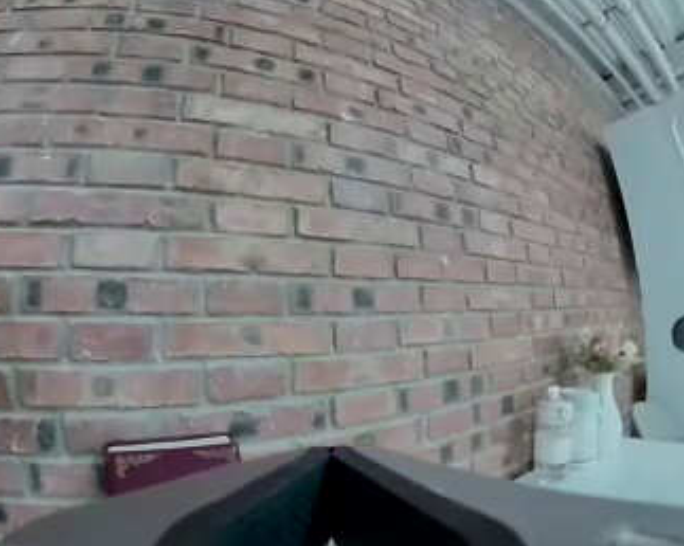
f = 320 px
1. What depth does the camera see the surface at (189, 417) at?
0.357 m
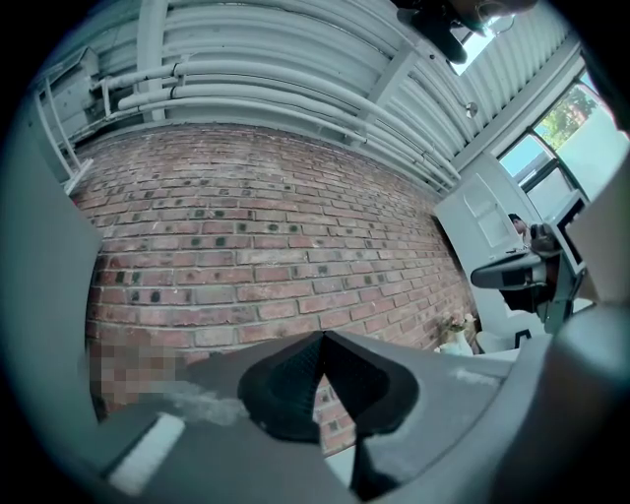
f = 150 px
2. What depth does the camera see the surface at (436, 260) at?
0.907 m
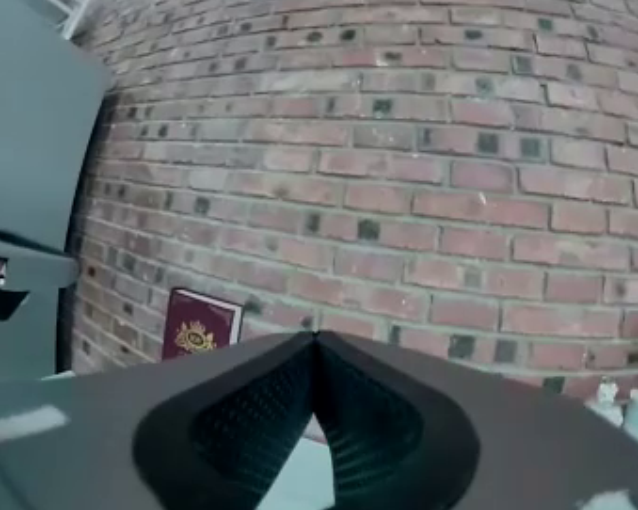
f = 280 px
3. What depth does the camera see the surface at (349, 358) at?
0.094 m
